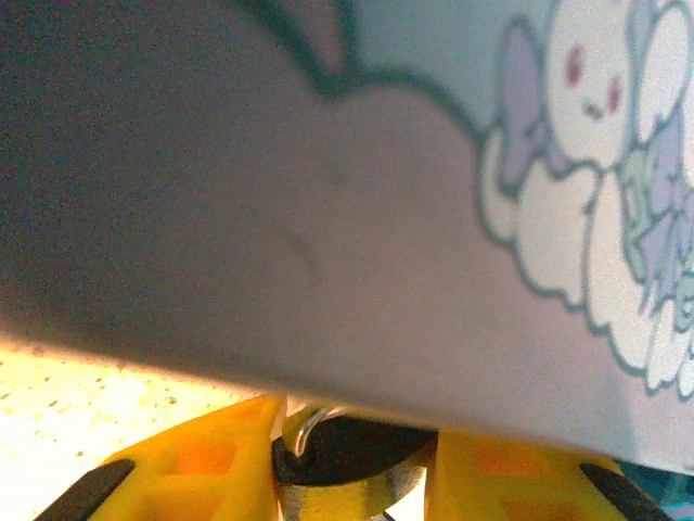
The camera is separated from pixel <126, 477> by 6.2cm.
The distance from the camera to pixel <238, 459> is 6.5cm.
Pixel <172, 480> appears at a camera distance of 6.0cm.
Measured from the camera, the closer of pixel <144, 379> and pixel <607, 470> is pixel <607, 470>.
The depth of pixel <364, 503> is 8.0cm.
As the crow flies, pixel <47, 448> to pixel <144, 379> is 2.5cm.
